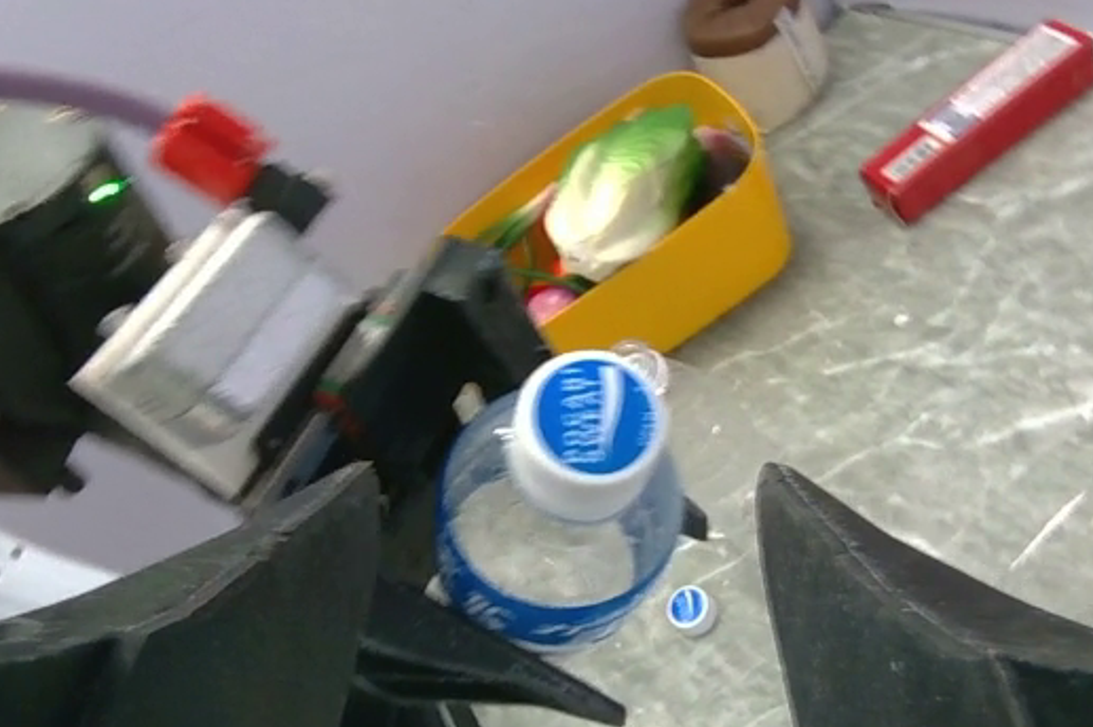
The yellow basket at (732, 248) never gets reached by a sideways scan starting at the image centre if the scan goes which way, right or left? left
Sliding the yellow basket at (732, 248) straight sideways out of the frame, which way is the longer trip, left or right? left
